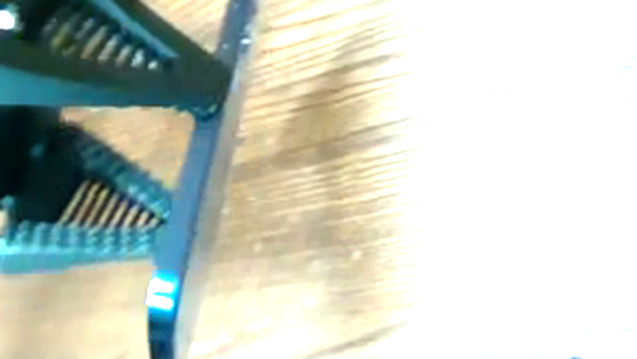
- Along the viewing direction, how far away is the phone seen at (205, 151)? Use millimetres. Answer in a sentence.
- Seen from the camera, the phone seen at (205, 151) lies at a depth of 199 millimeters.
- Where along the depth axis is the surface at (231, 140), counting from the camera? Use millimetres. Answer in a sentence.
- The surface at (231, 140) appears at a camera distance of 227 millimeters.
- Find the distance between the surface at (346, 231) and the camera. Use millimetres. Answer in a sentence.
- In this image, the depth of the surface at (346, 231) is roughly 360 millimeters.
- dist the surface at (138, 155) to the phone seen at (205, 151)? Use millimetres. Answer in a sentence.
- The vector from the surface at (138, 155) to the phone seen at (205, 151) has a length of 232 millimeters.
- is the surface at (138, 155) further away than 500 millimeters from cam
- no
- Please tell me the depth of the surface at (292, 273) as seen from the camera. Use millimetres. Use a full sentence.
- The distance between the camera and the surface at (292, 273) comes out to 367 millimeters.
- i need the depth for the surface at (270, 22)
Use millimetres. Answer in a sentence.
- By my estimate, the surface at (270, 22) is 393 millimeters from the camera.
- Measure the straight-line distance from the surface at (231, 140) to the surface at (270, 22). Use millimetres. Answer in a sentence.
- As the crow flies, the surface at (231, 140) to the surface at (270, 22) is 182 millimeters.
